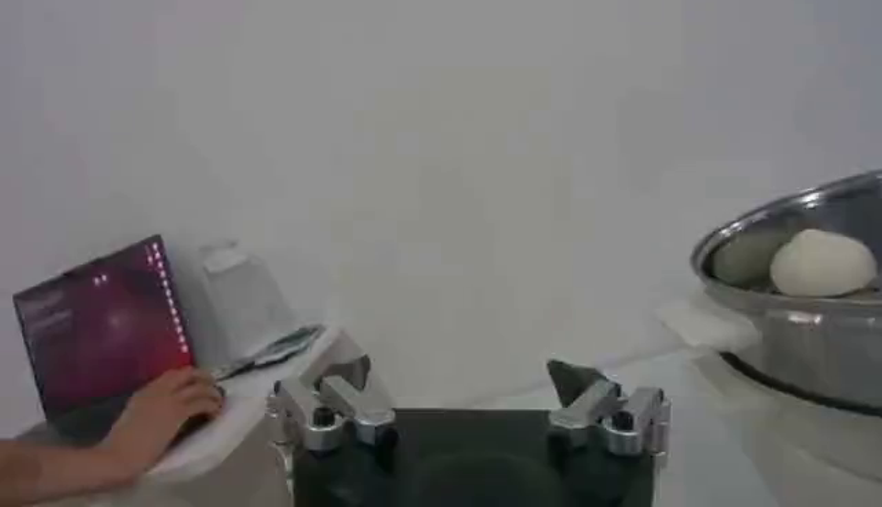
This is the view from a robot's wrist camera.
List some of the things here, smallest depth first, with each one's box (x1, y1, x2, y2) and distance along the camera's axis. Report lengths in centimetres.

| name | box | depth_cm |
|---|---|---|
| metal steamer pot | [690, 171, 882, 416] | 27.6 |
| white folded cloth | [655, 292, 761, 351] | 34.7 |
| white steamed bun | [770, 229, 878, 298] | 39.3 |
| laptop | [14, 236, 194, 445] | 80.3 |

